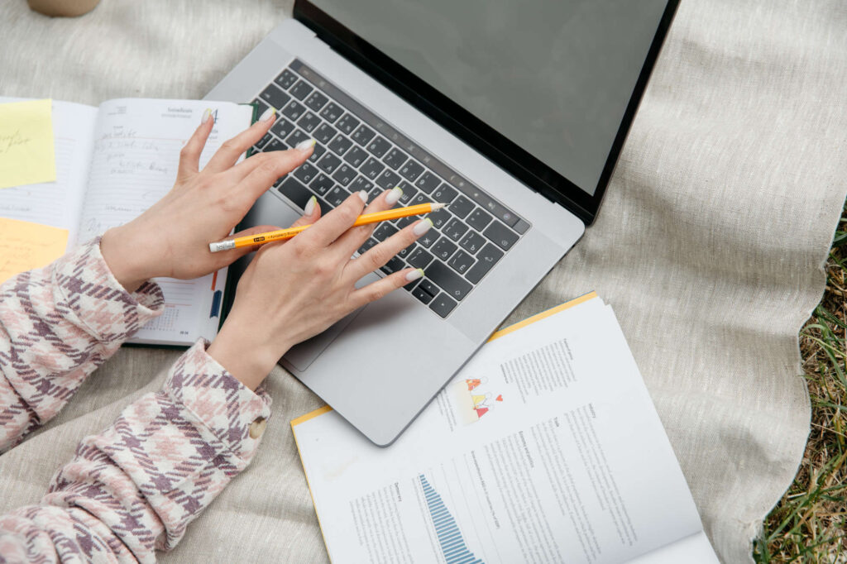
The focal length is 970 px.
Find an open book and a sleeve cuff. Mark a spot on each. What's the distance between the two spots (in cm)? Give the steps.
Open book: pixel (515, 459), depth: about 78.4 cm
Sleeve cuff: pixel (219, 399), depth: about 76.1 cm
Difference in the image plane: about 24.0 cm
Depth difference = 78.4 - 76.1 = 2.3 cm
Straight-line distance = sqrt(difference in the image plane^2 + depth difference^2) = sqrt(24.0^2 + 2.3^2) = 24.1 cm
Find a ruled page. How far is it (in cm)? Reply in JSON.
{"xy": [145, 181], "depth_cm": 86.0}
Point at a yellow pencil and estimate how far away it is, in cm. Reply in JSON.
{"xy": [301, 228], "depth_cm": 79.0}
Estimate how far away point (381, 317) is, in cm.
81.0
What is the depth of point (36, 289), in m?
0.776
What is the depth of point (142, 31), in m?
0.955
